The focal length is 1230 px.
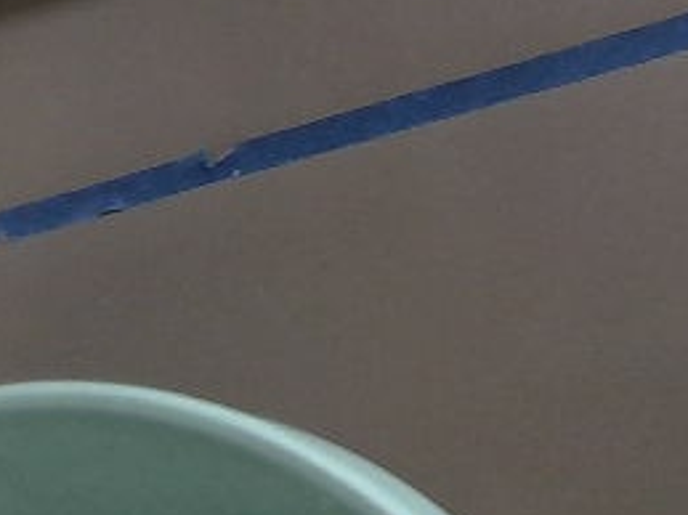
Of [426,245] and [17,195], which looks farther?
[17,195]

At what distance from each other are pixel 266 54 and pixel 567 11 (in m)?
0.089

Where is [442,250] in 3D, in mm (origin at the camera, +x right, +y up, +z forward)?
(27, 2, 333)

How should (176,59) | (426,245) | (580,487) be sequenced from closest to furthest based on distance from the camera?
(580,487) < (426,245) < (176,59)

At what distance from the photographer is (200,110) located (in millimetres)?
369

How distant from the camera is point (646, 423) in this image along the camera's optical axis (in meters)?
0.304

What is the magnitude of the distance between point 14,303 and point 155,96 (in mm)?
73

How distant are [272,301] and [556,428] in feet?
0.290

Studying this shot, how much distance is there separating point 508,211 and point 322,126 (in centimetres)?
6.1

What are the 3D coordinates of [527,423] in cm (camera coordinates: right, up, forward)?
(4.7, -4.3, 31.6)

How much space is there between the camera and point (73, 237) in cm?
37.6

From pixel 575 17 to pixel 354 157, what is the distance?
7.3 cm

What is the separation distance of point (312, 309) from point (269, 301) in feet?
0.043

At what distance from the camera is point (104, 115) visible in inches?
14.97

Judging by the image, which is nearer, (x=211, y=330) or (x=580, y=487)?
(x=580, y=487)

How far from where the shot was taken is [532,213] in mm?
326

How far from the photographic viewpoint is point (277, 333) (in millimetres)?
347

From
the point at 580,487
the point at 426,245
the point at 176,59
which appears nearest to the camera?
the point at 580,487

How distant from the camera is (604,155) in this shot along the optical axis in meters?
0.321

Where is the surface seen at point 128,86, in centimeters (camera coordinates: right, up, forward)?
(-6.3, 5.1, 37.9)

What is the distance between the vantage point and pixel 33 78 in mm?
392

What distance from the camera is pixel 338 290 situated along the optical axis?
34.2 centimetres
